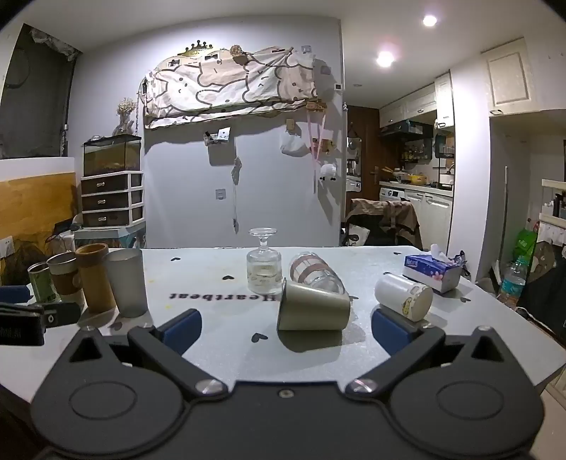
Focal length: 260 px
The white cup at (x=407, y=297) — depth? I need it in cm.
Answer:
Approx. 39 cm.
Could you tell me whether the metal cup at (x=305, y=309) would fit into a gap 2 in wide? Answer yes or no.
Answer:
No.
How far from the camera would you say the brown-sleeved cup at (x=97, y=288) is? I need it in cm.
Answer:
Approx. 39 cm.
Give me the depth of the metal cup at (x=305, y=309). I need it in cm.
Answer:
Approx. 36 cm.
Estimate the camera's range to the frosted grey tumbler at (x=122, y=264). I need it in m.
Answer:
Approx. 0.37 m.
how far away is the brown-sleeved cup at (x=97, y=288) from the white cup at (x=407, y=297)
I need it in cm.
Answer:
Approx. 55 cm.
